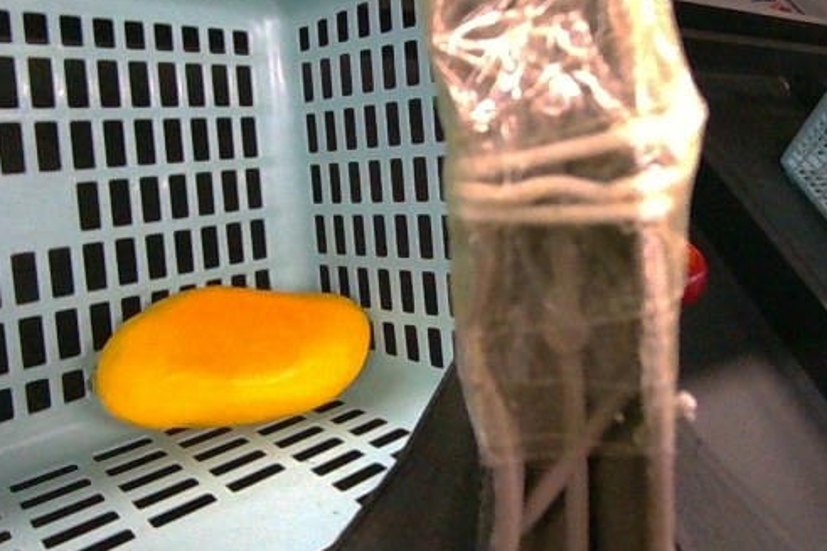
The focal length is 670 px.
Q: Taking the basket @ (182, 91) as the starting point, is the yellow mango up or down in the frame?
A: Down
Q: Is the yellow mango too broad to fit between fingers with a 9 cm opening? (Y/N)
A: N
